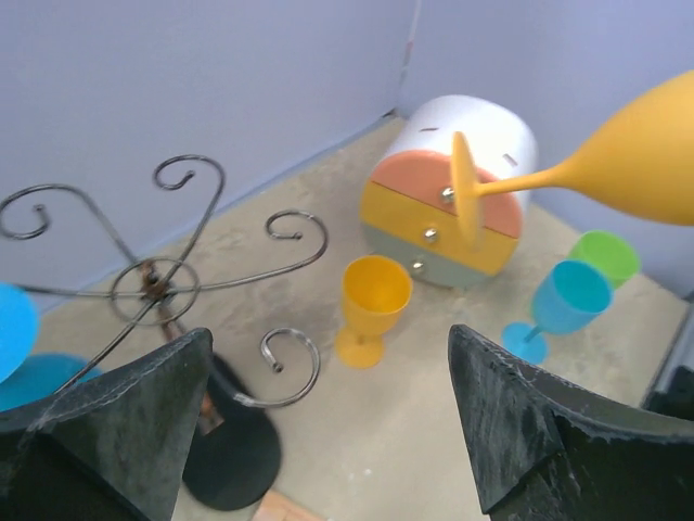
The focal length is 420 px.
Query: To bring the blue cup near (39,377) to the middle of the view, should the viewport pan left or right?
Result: left
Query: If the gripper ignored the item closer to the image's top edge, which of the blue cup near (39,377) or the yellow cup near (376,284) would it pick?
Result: the blue cup
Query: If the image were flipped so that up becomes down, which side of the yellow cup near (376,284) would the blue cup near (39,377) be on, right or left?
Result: left
